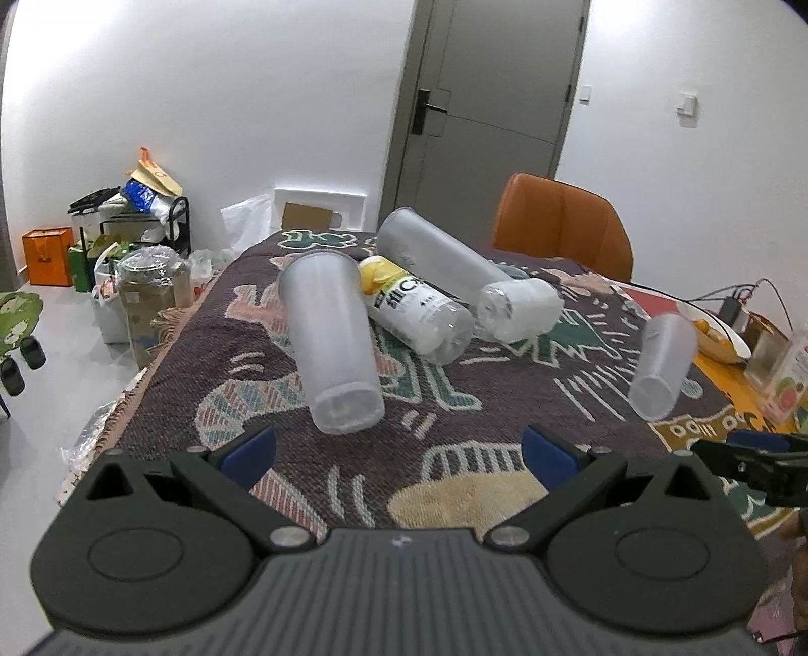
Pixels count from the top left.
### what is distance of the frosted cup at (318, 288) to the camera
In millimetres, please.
304 millimetres.

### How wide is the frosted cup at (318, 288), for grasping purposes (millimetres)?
60 millimetres.

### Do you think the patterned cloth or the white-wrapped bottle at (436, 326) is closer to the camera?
The patterned cloth.

